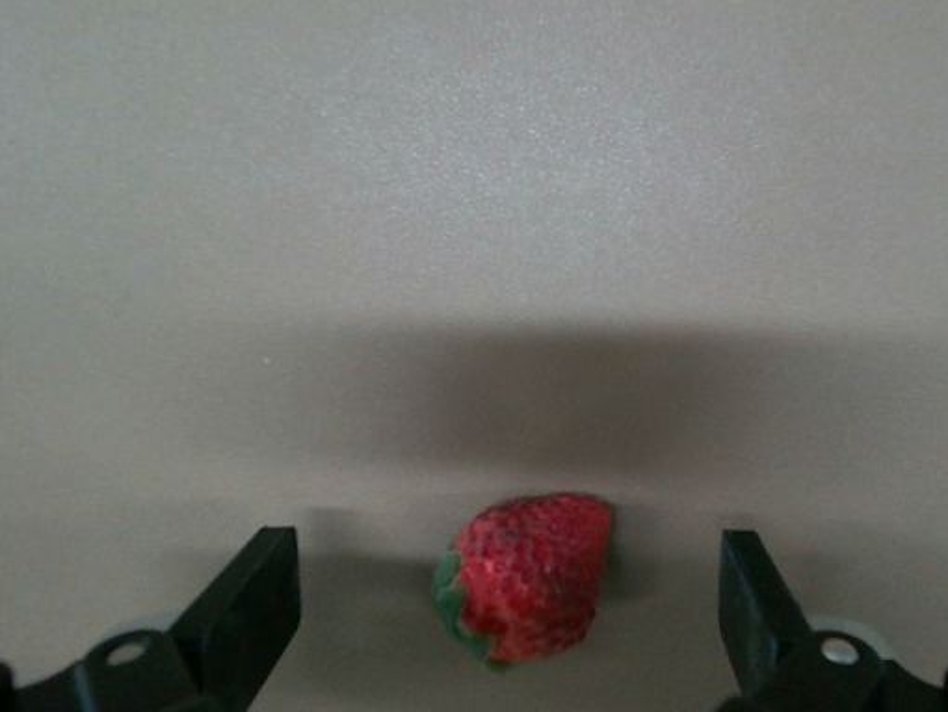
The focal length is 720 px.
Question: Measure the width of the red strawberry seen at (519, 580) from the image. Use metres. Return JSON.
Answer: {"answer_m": 0.033}

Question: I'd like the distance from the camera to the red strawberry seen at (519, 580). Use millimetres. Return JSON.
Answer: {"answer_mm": 139}

